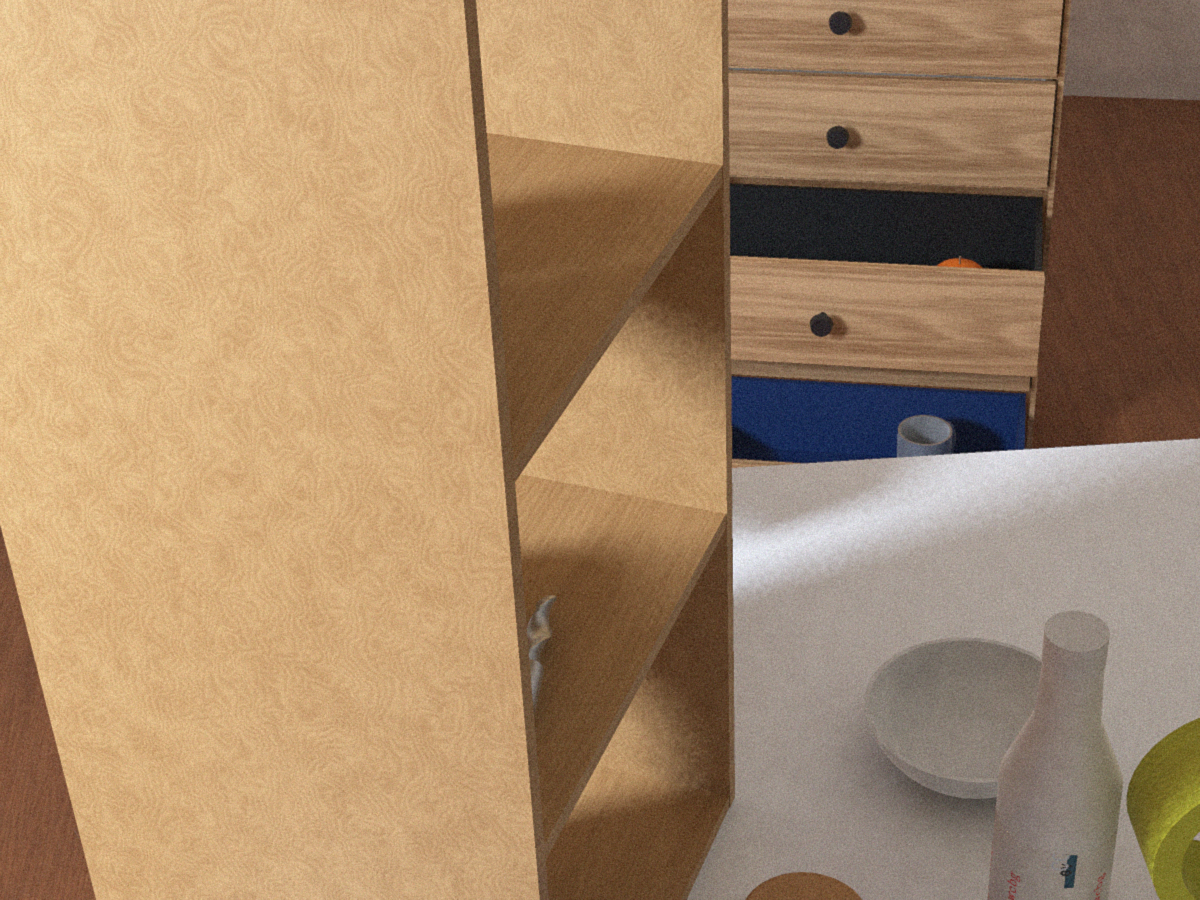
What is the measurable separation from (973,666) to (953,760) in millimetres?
64

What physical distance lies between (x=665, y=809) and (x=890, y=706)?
0.153 metres

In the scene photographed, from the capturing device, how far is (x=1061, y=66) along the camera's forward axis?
2.491m

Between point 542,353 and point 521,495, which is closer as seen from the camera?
point 542,353

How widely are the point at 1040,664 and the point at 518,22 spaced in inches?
20.50

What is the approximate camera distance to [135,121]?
766mm

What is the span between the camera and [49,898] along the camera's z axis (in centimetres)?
230.0

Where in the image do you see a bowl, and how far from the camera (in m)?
[952,711], 1.285 m

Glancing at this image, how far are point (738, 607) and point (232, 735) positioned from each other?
20.10 inches

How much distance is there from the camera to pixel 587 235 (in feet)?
3.101

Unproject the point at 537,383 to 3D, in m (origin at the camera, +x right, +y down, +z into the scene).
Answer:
(-0.025, -0.026, 0.849)

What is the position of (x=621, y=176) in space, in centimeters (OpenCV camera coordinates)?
(1.0, -12.7, 98.9)

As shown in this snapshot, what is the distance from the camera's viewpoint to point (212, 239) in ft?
2.573

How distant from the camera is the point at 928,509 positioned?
146.2cm

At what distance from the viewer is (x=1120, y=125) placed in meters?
3.674

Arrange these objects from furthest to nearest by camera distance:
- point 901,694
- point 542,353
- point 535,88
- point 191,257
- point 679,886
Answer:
point 901,694, point 679,886, point 535,88, point 542,353, point 191,257

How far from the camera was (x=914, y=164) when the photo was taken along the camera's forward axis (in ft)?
8.477

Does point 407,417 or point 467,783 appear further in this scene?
point 467,783
